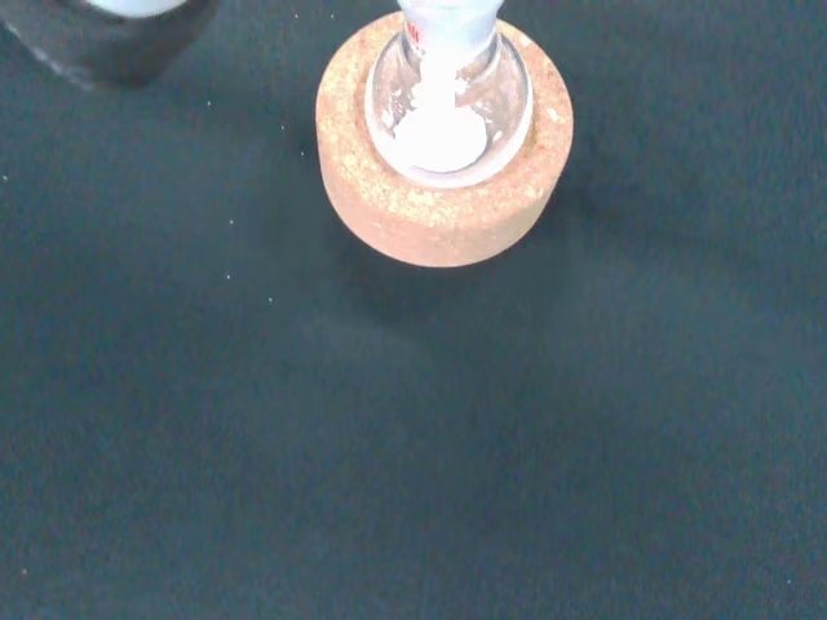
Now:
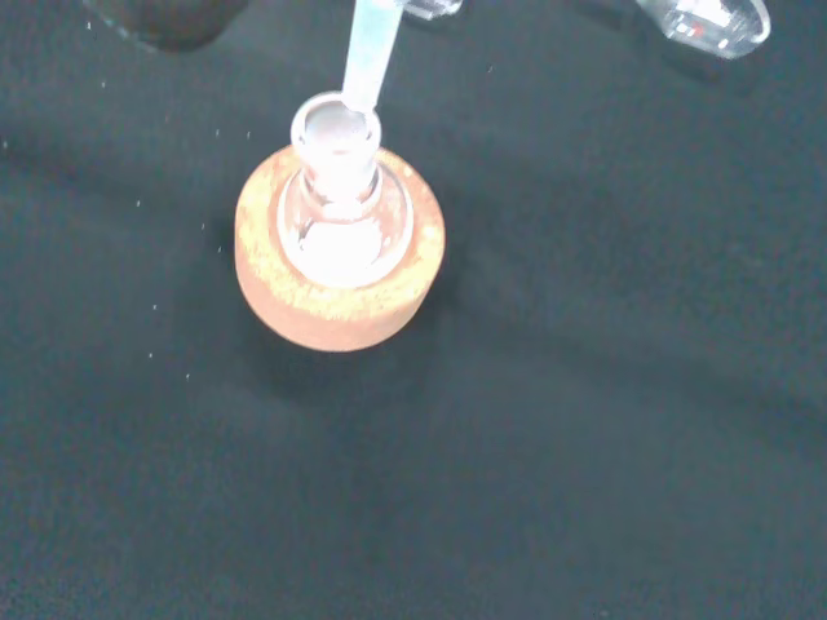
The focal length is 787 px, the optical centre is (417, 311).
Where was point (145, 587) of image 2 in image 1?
[229, 543]
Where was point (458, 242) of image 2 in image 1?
[589, 130]
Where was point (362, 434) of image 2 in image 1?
[475, 366]
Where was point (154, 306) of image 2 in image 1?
[232, 221]
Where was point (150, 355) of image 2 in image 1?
[228, 276]
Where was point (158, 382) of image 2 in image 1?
[236, 308]
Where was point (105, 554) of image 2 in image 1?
[183, 505]
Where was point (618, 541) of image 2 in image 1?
[803, 497]
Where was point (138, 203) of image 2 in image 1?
[208, 101]
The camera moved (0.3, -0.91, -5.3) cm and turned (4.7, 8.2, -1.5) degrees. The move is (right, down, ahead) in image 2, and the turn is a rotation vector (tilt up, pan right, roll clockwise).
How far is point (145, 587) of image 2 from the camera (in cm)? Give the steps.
In image 1: (229, 543)
Lens distortion: small
With the camera's turn undone = (229, 543) rotated by (-4.7, -8.2, 1.5) degrees = (90, 621)
Parallax in x = 90 − 145 = -55 px
Pixels from centre = 90 − 417 = -327 px
Depth = (focal length × move right − pixels from centre × move ahead) / parallax = (787 × 0.3 − (-327) × (-5.3)) / (-55) = (236.1 − 1733.1) / (-55) = -1497 / (-55) = 27.2 cm
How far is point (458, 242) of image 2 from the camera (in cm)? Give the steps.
In image 1: (589, 130)
Lens distortion: small
With the camera's turn undone = (589, 130) rotated by (-4.7, -8.2, 1.5) degrees = (476, 203)
Parallax in y = 203 − 242 = -39 px
Pixels from centre = 203 − 311 = -108 px
Depth = (focal length × move down − pixels from centre × move ahead) / parallax = (787 × (-0.91) − (-108) × (-5.3)) / (-39) = (-716.17 − 572.4) / (-39) = -1288.57 / (-39) = 33.0 cm
